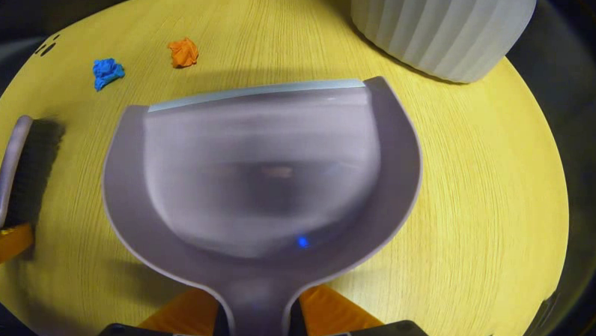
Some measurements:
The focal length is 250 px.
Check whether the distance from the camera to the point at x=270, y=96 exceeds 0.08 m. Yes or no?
Yes.

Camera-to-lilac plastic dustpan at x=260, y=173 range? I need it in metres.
0.164

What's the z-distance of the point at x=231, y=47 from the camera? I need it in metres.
0.220

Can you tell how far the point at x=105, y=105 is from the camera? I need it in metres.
0.189

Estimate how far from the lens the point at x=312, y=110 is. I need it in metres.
0.178

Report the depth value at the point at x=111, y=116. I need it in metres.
0.184

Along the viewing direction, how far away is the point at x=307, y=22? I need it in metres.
0.239

